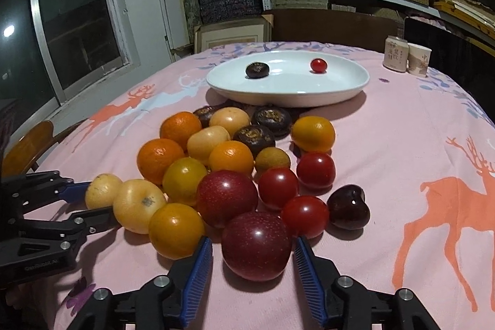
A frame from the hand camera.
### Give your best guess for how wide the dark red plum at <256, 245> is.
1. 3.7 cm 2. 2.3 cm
1.

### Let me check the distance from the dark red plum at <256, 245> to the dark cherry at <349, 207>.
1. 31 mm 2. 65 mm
2.

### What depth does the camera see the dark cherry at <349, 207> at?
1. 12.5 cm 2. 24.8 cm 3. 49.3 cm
1.

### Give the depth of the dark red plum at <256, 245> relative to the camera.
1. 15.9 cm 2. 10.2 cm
2.

